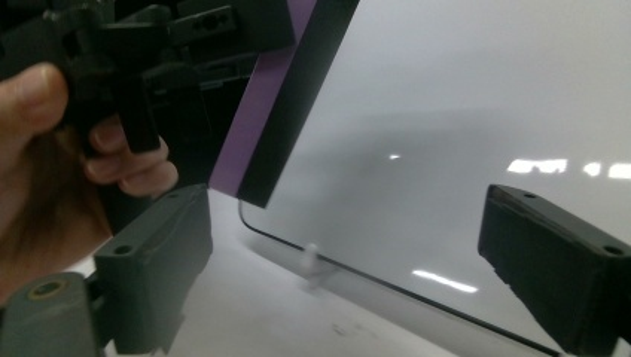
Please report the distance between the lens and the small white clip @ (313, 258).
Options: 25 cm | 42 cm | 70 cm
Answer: 25 cm
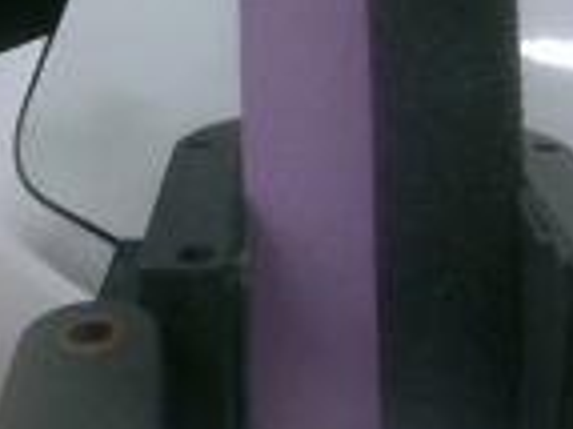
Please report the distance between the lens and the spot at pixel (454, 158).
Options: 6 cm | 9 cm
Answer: 9 cm
